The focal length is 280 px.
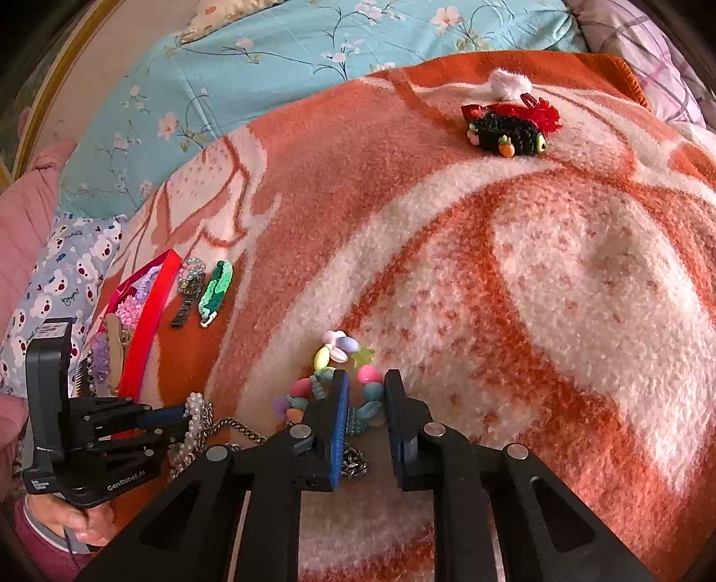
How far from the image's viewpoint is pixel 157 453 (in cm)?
13.2

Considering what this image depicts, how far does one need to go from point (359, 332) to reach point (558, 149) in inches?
8.80

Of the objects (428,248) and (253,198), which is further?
(253,198)

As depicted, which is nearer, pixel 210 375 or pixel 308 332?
pixel 308 332

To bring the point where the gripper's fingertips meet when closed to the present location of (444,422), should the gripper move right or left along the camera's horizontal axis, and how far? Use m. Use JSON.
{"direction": "right", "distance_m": 0.030}

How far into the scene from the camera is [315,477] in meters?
0.062

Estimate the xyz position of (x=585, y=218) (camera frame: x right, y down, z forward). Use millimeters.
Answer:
(139, -56, 125)

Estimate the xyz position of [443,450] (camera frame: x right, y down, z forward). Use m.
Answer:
(0.022, 0.040, 0.068)

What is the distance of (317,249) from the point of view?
21.4cm

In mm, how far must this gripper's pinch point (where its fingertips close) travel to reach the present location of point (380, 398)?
19

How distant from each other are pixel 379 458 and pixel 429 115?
12.98 inches

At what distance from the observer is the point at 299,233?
248 millimetres

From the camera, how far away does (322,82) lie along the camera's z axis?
36.5 cm

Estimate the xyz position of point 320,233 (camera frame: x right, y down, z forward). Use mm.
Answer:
(-36, -63, 227)

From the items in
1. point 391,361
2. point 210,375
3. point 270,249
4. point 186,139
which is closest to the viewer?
point 391,361

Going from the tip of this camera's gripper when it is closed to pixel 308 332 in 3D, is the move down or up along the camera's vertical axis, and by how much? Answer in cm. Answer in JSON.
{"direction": "up", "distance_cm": 2.1}

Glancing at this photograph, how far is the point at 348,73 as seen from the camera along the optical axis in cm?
35.7

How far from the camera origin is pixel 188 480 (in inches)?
1.98

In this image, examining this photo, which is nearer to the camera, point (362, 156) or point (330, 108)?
point (362, 156)

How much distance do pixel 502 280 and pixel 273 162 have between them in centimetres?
38.3

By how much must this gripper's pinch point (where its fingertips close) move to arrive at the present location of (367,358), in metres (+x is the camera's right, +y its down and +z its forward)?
(0.001, -0.011, 0.007)

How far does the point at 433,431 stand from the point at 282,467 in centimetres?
4.5

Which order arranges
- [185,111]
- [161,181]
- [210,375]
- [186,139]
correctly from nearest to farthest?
[210,375]
[185,111]
[186,139]
[161,181]

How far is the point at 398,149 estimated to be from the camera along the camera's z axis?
24.0 centimetres

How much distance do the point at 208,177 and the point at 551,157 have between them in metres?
0.524

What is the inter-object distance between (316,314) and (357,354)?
4.9 centimetres

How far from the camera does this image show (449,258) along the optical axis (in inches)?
5.93
